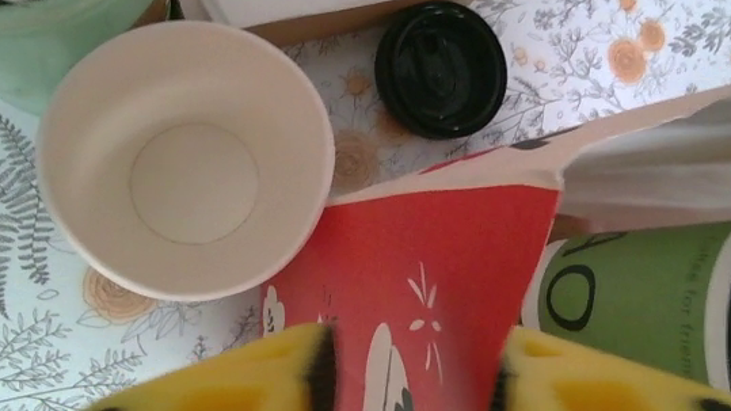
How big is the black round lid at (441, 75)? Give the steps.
True size ≈ 8.9 cm
Endpoints: (441, 2), (441, 139)
Size in pixels = 139 − 2 = 137 px
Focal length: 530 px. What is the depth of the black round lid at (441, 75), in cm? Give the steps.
Depth = focal length × true size / size in pixels = 530 × 8.9 / 137 = 34.4 cm
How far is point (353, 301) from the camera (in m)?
0.140
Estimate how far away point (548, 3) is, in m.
0.424
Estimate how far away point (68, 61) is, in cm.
20.6
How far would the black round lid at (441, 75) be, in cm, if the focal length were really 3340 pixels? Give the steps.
Depth = focal length × true size / size in pixels = 3340 × 8.9 / 137 = 217.0 cm
